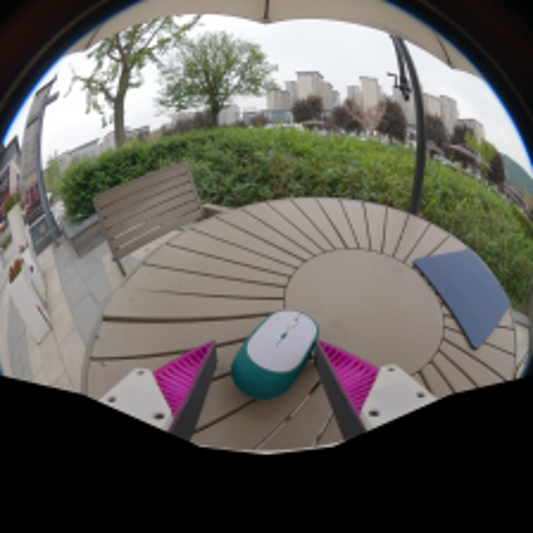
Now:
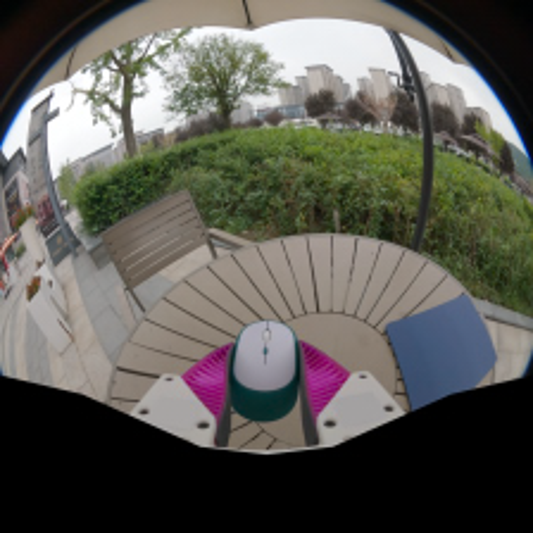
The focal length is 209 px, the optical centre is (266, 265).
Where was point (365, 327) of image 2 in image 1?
[394, 261]
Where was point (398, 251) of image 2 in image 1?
[403, 214]
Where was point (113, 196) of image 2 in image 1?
[99, 183]
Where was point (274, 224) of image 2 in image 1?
hidden
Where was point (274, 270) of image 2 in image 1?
[291, 218]
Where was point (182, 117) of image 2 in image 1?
[171, 112]
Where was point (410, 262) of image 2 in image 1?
[416, 223]
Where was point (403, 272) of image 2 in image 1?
[412, 228]
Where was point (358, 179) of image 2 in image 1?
[348, 173]
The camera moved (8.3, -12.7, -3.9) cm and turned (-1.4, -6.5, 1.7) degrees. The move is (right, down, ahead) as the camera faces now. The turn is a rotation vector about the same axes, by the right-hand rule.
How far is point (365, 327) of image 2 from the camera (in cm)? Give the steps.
In image 1: (394, 261)
Lens distortion: too large to triangulate
Estimated depth ≈ 31.8 cm
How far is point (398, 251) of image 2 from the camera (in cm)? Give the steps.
In image 1: (403, 214)
Lens distortion: too large to triangulate
Estimated depth ≈ 46.4 cm
